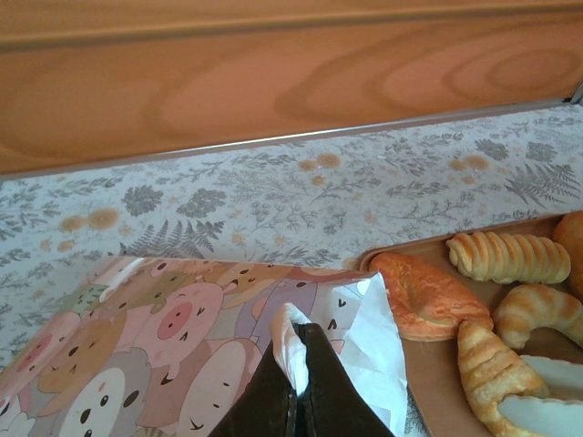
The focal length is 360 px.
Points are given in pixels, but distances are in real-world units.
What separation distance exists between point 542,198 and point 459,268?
241 millimetres

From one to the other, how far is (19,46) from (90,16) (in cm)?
9.9

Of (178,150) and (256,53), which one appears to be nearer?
(256,53)

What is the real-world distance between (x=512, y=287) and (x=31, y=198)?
67.1 centimetres

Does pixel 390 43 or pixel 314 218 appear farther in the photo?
pixel 390 43

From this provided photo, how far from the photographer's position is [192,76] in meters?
0.543

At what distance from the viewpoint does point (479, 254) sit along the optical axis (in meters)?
0.432

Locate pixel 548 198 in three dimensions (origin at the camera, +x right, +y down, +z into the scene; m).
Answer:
(0.411, -0.032, 0.563)

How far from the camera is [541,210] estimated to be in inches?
21.42

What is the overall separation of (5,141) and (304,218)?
467 mm

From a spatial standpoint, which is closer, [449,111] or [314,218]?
[314,218]

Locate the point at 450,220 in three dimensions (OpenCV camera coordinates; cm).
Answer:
(23.4, 0.5, 52.3)

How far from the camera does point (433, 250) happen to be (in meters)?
0.479

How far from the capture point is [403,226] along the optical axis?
511mm

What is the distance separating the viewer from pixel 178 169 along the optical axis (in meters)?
0.568

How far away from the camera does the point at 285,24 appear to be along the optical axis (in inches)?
20.76

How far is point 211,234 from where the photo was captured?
48.7 cm

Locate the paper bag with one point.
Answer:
[164,336]
